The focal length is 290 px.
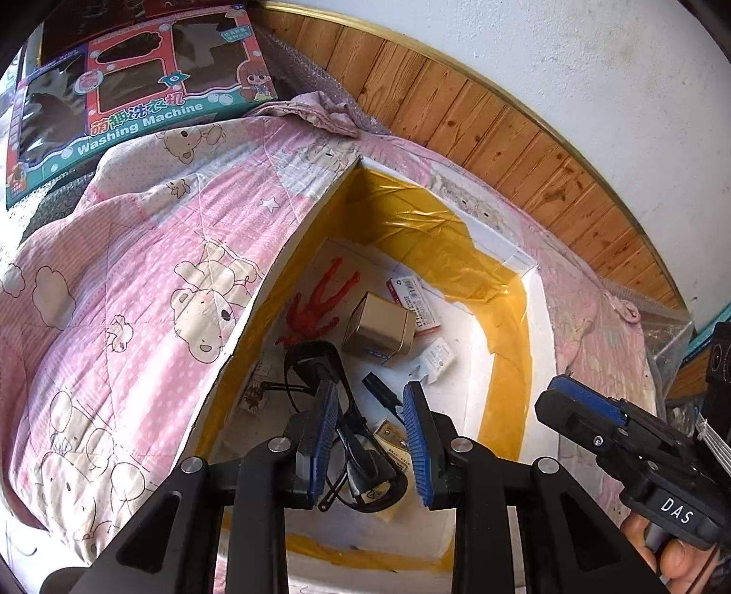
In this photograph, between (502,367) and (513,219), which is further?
(513,219)

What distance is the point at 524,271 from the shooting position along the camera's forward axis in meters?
0.29

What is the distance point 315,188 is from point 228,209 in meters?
0.13

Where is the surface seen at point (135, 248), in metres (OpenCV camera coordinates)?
(-0.250, -0.057, 0.242)

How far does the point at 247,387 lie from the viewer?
0.21m

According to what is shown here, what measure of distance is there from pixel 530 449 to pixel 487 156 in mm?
596

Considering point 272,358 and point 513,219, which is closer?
point 272,358

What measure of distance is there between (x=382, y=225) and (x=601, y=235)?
26.58 inches

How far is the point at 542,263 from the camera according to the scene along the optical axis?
0.56 metres

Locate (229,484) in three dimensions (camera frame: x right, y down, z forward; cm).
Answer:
(-3.8, 5.1, 6.2)

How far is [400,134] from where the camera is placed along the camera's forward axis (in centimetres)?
58.1

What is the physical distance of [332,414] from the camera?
9.5cm

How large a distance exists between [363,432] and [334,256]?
190 mm

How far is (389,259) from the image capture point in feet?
1.13

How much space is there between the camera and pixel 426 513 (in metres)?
0.21

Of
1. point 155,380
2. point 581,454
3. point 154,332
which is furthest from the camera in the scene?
point 581,454

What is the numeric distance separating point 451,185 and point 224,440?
1.916 ft

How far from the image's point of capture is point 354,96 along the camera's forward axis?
531 millimetres

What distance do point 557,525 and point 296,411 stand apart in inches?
8.27

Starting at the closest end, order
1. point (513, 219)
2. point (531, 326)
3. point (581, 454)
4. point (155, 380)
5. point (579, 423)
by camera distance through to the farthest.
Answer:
point (579, 423) → point (155, 380) → point (531, 326) → point (581, 454) → point (513, 219)

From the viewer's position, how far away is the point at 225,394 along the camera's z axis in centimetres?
16.0

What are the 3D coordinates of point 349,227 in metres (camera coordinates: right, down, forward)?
(-0.018, -0.078, 0.324)

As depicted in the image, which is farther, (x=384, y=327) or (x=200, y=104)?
(x=200, y=104)
